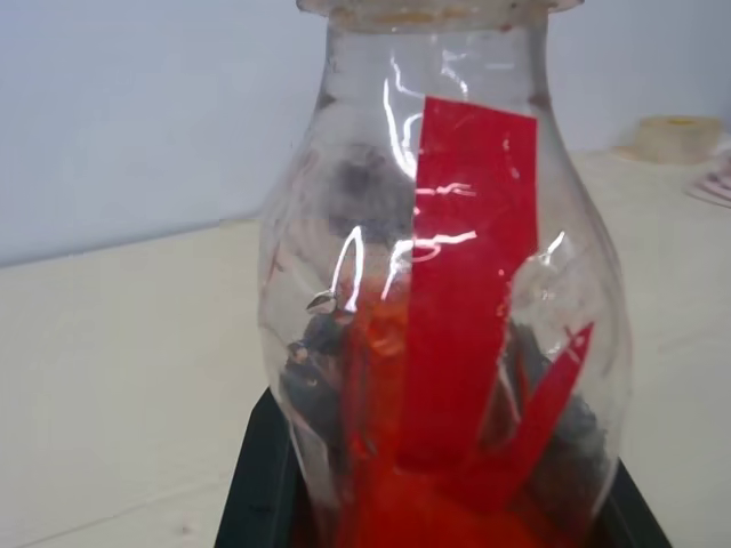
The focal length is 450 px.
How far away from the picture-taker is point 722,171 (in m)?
0.53

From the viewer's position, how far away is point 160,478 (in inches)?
10.07

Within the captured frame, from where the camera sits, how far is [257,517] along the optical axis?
0.184ft

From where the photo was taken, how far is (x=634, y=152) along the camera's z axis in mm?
702

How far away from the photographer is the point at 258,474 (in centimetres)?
6.0

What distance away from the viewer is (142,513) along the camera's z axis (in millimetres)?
239

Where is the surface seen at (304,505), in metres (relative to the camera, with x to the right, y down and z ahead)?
(-0.008, 0.030, 0.059)

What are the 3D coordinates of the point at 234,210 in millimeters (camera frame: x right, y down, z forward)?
(-170, -86, 589)

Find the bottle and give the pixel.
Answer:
(446, 309)

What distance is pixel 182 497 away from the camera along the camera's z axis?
244mm

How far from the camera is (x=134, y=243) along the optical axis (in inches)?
22.53
